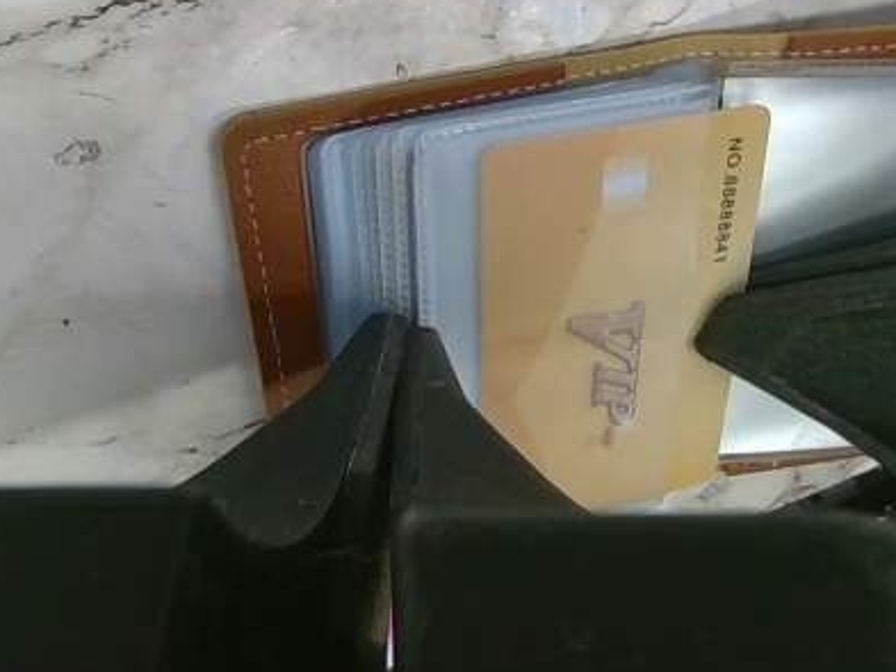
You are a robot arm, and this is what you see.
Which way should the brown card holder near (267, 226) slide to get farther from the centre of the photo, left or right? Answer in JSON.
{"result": "left"}
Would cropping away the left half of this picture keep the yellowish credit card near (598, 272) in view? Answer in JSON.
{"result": "yes"}
